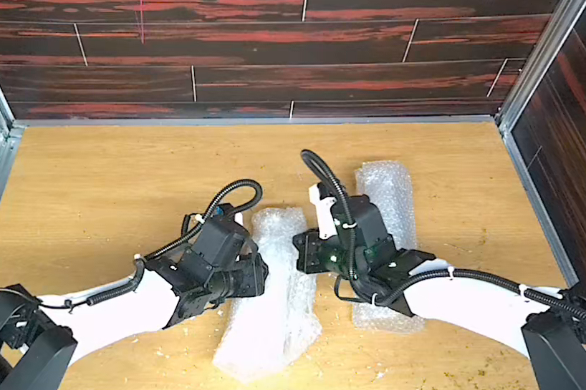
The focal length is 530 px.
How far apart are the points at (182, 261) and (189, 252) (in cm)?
1.7
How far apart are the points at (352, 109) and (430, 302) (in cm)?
67.6
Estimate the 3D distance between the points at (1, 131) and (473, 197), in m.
1.071
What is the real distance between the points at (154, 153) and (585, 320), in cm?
85.7
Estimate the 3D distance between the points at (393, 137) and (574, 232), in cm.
39.8
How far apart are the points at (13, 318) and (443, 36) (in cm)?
96.7
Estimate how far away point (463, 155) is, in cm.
116.0
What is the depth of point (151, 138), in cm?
120.9
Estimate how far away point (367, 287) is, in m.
0.687
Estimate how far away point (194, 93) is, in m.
1.189
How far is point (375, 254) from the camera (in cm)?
71.0
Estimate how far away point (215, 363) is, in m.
0.820
